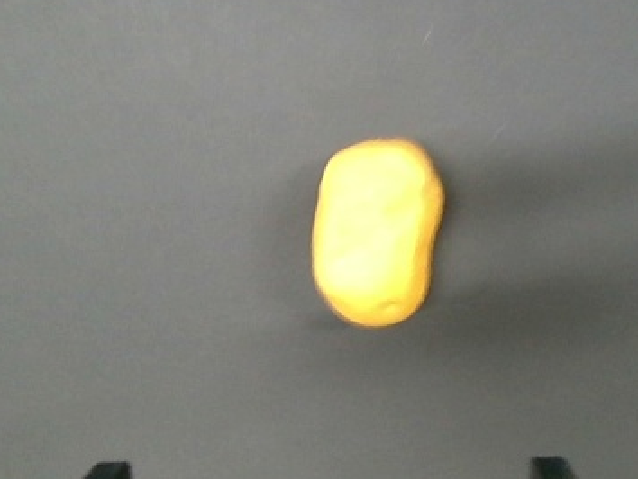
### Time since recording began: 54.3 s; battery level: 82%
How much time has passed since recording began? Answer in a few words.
54.3 s

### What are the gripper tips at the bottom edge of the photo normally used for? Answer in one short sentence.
They are used for grasping and holding objects.

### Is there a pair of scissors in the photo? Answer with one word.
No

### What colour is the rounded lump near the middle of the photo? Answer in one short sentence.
The lump is yellow.

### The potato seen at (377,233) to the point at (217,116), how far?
10.4 centimeters.

